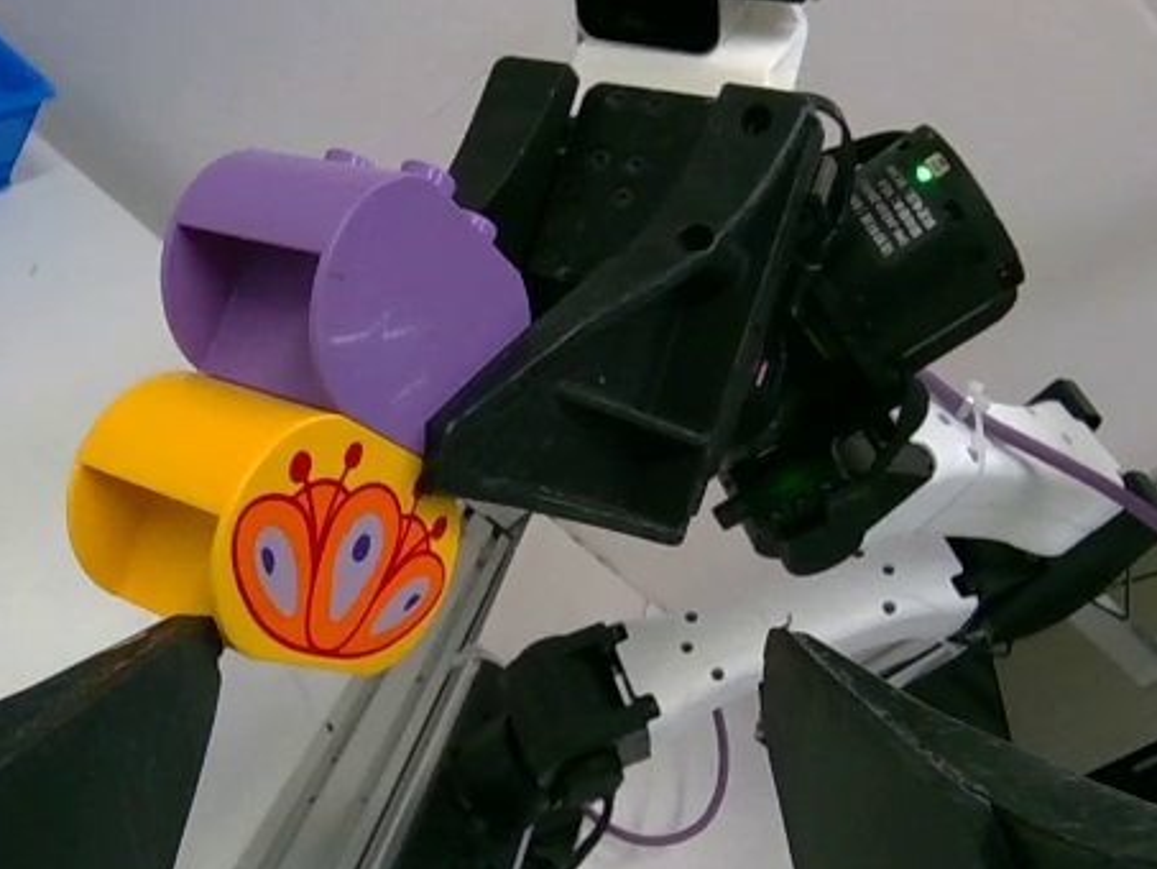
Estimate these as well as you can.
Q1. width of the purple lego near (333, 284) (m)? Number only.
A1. 0.035

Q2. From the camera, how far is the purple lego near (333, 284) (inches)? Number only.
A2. 5.4

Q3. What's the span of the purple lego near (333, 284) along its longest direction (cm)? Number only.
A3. 5.9

